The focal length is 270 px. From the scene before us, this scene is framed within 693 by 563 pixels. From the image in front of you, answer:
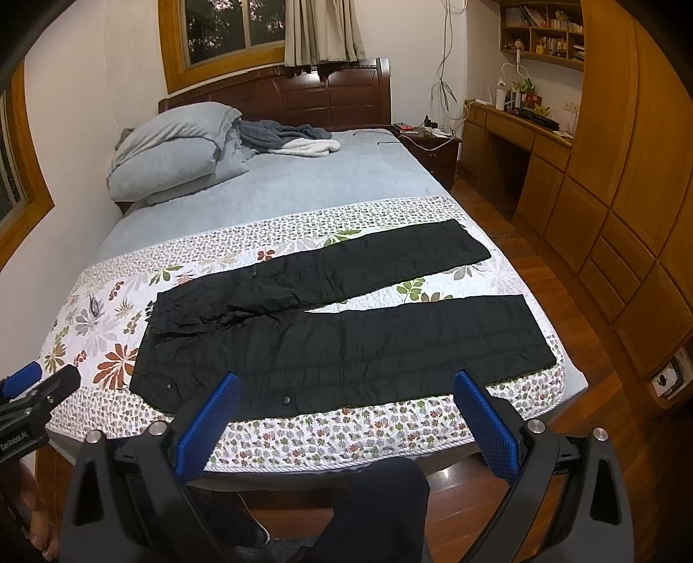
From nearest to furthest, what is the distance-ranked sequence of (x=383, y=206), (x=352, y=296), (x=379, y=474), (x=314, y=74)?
(x=379, y=474)
(x=352, y=296)
(x=383, y=206)
(x=314, y=74)

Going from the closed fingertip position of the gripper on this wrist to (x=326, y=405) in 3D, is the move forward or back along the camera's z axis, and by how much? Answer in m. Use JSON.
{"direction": "forward", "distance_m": 0.317}

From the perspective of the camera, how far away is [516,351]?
1.538ft

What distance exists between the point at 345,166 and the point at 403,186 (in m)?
0.339

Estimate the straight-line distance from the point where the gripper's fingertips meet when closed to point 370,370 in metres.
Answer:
0.374

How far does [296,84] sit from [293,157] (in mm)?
792

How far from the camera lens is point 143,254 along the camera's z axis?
84.1 centimetres

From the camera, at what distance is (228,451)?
0.400 meters

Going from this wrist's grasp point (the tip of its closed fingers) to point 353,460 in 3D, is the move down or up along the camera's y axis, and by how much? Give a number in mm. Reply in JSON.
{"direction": "down", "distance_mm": 244}

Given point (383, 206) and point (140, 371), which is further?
point (383, 206)

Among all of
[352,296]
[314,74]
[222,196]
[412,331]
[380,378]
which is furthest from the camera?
[314,74]

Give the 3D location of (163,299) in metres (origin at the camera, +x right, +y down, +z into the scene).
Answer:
(-0.549, 0.014, 0.663)

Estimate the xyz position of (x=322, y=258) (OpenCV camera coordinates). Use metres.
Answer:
(-0.063, -0.099, 0.721)

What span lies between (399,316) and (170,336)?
56.3cm

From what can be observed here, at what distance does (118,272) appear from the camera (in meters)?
0.774

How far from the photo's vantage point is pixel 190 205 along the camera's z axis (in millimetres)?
1093

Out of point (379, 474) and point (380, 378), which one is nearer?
point (379, 474)

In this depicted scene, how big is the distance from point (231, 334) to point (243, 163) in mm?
1121

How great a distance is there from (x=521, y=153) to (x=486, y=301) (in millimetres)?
1793

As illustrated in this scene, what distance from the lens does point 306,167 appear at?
1.225m

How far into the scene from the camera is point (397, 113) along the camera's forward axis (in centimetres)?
174.3

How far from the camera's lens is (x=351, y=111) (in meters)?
1.656

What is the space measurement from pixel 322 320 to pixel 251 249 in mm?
404

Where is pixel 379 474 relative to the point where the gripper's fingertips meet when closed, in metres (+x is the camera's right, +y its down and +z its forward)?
(0.050, 0.236, 0.208)

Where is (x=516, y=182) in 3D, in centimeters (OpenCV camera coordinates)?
(152.3, -100.6, 186.3)

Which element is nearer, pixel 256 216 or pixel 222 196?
pixel 256 216

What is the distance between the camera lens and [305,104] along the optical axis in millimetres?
1585
